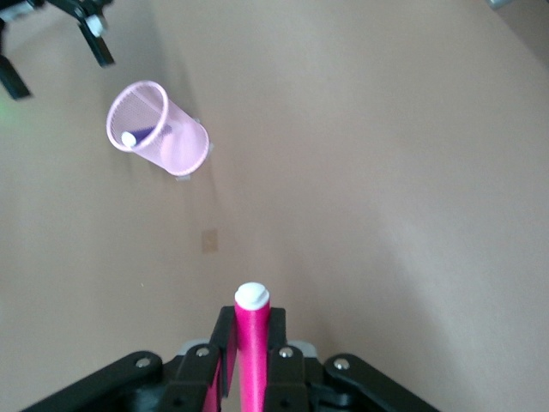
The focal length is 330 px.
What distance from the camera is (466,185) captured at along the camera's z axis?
0.338 m

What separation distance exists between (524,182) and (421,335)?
0.589 feet

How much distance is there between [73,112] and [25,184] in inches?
6.07

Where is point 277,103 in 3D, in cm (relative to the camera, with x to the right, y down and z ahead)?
(0.1, -13.8, 44.1)

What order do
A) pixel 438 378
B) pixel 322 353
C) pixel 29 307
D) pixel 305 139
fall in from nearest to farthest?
pixel 438 378
pixel 322 353
pixel 305 139
pixel 29 307

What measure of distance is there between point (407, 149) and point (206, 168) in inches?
10.10

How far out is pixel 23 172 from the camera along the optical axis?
1.945ft

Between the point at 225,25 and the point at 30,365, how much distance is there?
58.1cm

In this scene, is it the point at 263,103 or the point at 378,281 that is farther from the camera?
the point at 263,103

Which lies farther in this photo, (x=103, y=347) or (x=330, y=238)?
(x=103, y=347)

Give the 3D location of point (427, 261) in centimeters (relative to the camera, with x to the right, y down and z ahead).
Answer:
(15.2, 5.4, 33.3)

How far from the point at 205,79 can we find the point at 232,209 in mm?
213

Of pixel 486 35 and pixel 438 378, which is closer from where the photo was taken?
pixel 438 378

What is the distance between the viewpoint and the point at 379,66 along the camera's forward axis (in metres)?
0.404

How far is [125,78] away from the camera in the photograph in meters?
0.560

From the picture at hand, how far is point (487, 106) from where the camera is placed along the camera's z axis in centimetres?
34.9

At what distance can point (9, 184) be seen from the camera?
0.598m

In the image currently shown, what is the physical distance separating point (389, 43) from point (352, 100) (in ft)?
0.281

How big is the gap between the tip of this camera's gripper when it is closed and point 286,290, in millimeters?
215

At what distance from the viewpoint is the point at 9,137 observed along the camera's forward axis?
2.081 ft

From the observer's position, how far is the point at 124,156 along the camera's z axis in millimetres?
515

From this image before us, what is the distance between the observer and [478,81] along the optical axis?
0.359 m

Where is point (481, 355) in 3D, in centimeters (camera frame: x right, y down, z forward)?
(18.6, 13.5, 29.9)

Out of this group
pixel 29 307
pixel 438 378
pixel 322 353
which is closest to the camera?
pixel 438 378

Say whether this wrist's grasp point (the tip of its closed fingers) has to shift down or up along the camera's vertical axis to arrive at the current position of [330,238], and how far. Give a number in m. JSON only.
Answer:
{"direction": "up", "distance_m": 0.025}

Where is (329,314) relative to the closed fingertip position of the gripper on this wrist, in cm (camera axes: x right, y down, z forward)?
(6.7, 5.4, 18.9)

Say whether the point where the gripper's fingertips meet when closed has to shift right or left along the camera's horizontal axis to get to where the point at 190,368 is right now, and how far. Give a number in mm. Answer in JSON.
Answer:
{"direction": "left", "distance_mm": 18}
